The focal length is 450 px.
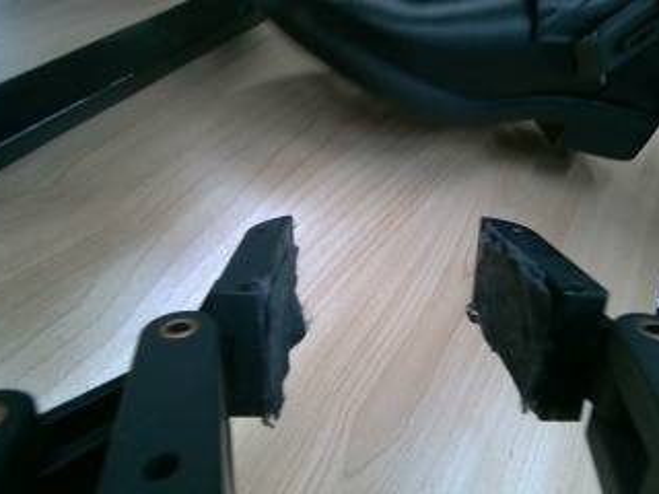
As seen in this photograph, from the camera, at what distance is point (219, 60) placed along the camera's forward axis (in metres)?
0.270

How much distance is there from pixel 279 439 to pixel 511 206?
0.215m

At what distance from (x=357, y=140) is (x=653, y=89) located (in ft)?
0.604

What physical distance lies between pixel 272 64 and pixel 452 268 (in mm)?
170

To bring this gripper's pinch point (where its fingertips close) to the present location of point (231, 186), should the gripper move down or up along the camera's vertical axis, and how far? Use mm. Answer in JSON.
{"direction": "up", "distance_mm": 37}

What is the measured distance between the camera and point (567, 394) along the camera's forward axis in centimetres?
7.9

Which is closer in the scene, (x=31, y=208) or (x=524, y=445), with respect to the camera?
(x=31, y=208)

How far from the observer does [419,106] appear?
25.3 centimetres

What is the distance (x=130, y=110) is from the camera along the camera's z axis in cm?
23.1

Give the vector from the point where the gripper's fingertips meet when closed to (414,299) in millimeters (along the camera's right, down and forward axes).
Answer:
(32, 21, 122)

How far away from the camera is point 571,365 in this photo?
77mm

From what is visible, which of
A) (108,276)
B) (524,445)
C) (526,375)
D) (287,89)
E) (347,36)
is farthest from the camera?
(287,89)

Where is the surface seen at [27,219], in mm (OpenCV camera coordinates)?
(-125, -12, 187)

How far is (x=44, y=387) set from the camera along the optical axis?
0.160 m

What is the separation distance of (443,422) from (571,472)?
7.4 centimetres

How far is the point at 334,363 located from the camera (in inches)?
7.94

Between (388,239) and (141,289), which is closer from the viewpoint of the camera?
(141,289)

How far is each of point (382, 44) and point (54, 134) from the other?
0.166 meters

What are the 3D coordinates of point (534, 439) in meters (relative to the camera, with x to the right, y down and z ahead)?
(0.102, 0.096, 0.218)

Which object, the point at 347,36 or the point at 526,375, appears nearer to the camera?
the point at 526,375

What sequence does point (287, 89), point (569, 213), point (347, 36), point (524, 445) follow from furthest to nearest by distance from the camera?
point (569, 213)
point (287, 89)
point (347, 36)
point (524, 445)

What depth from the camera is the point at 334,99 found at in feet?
0.947

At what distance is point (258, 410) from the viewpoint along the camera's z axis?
82mm

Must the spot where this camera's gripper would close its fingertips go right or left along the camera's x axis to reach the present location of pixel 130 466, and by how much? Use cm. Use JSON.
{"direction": "left", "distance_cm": 3.5}

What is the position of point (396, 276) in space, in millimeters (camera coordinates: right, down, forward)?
(36, 16, 237)

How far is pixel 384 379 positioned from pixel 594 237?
21.0cm

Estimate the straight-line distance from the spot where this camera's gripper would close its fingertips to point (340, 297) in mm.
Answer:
109
